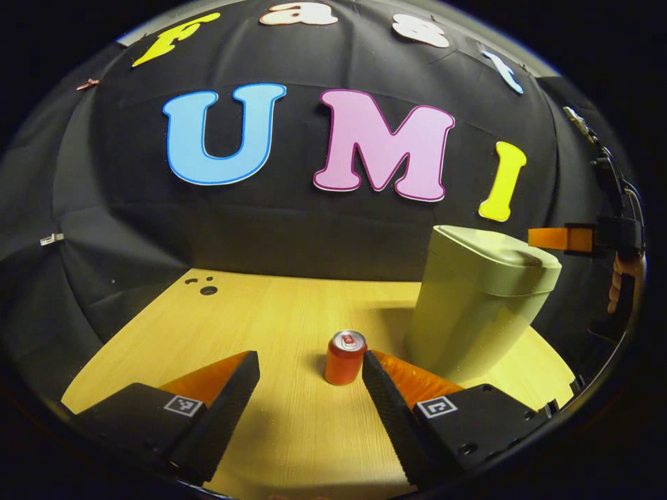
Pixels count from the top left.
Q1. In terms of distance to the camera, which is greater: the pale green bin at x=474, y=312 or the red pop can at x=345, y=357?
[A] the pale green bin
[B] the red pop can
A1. [B]

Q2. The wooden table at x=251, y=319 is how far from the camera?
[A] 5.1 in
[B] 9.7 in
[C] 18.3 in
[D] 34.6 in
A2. [C]

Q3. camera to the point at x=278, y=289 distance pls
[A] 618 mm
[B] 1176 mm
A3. [A]

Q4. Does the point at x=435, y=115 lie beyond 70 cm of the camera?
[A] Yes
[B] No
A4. [B]

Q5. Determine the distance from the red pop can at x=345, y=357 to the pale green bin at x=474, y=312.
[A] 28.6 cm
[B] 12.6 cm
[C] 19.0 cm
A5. [C]

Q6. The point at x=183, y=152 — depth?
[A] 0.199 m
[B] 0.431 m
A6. [B]

